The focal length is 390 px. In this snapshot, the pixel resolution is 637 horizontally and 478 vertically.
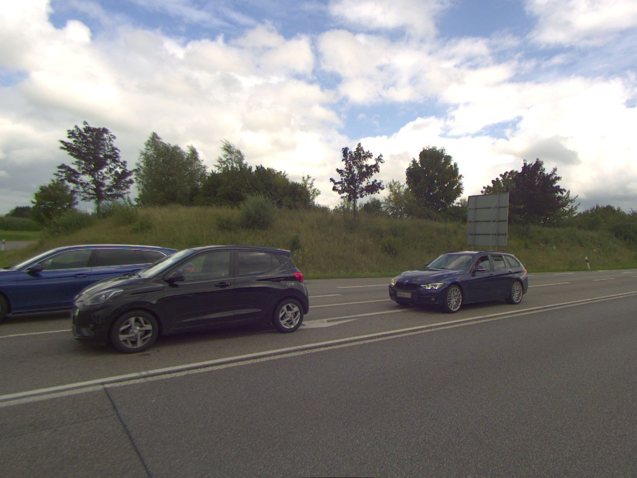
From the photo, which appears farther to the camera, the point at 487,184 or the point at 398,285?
the point at 487,184

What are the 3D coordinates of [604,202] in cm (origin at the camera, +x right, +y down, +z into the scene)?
(5729, -701, 7503)

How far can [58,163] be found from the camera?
107ft

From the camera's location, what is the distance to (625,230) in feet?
170

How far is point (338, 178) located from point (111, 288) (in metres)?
25.9

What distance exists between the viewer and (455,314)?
8400 millimetres

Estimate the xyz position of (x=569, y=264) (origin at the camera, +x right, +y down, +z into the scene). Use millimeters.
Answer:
(20063, 1947, 29997)

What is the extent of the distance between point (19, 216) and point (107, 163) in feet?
161

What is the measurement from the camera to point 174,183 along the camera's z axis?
1651 inches

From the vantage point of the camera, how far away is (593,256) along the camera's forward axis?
38.9 m

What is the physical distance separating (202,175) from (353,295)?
99.9 ft

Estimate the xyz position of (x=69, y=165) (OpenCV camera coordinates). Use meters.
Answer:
(-20.26, -5.79, 33.44)

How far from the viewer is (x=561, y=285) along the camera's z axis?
49.5 ft

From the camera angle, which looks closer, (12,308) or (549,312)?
(12,308)

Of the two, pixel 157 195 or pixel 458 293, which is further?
pixel 157 195

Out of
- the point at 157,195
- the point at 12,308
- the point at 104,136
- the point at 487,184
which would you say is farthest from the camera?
the point at 487,184

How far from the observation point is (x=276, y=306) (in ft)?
22.5

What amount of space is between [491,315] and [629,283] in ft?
40.2

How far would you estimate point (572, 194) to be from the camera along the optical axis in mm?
50619

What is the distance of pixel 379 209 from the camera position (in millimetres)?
38243

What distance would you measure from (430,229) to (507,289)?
23.0 meters

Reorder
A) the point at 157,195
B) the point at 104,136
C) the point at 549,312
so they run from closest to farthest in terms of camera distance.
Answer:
the point at 549,312 → the point at 104,136 → the point at 157,195

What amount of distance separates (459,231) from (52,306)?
106ft
